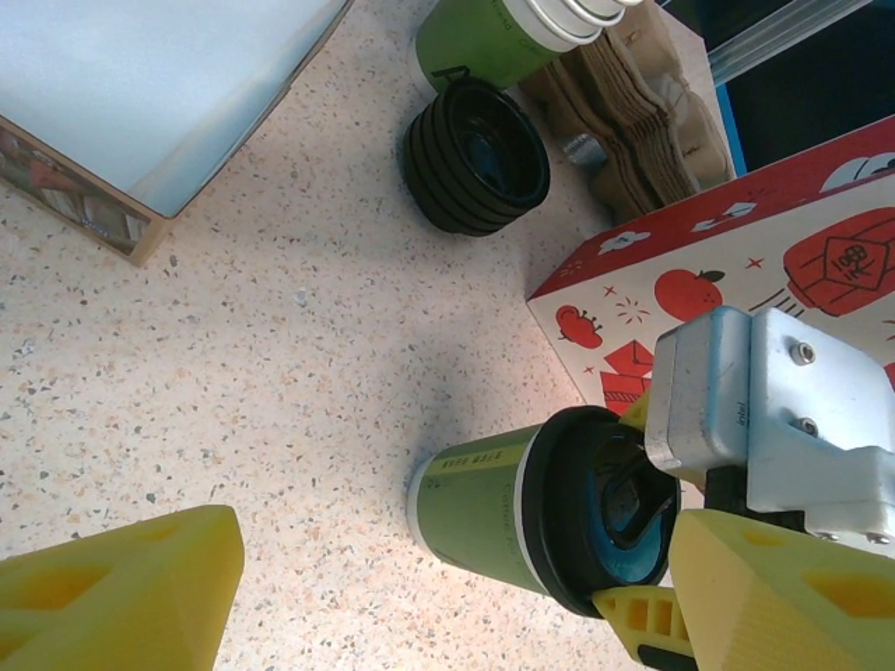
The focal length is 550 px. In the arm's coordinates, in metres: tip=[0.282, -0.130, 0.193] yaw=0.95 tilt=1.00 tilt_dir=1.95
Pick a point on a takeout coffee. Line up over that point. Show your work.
Takeout coffee: pixel (473, 496)
Where the gripper would land: (175, 518)
Offset right in the picture ≈ 0.104 m
Offset up in the picture ≈ 0.011 m
Picture right, in the arm's axes = (cos(yaw), sin(yaw)) = (cos(0.95), sin(0.95)) = (0.582, 0.813)
Picture up, in the arm's axes = (-sin(yaw), cos(yaw)) = (-0.813, 0.582)
Move = offset right · picture right + offset up · picture up = 0.104 · (0.582, 0.813) + 0.011 · (-0.813, 0.582) = (0.052, 0.091) m
Goal = tip + move = (0.282, -0.130) + (0.052, 0.091) = (0.334, -0.039) m
Length of the move = √(0.052² + 0.091²) = 0.105 m
Lined up to begin with (within 0.02 m)? 0.105 ≥ 0.02, so no
